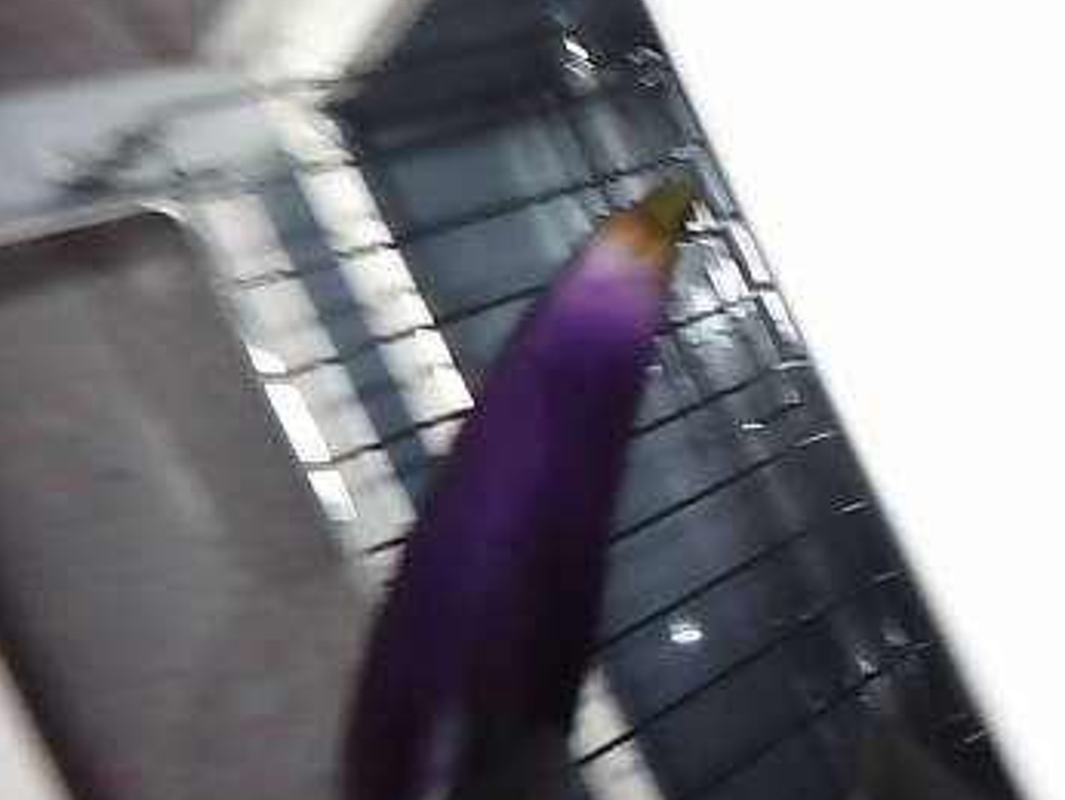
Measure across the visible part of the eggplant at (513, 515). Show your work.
Actual size ≈ 4.0 cm
Edges: (433, 494), (605, 541)
Size in pixels = √((605 - 433)² + (541 - 494)²) = 178 px
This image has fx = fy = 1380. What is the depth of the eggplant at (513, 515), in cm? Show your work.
Depth = focal length × actual size / size in pixels = 1380 × 4.0 / 178 = 31.0 cm
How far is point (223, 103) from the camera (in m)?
0.375
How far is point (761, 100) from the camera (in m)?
0.259
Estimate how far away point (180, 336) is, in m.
0.388
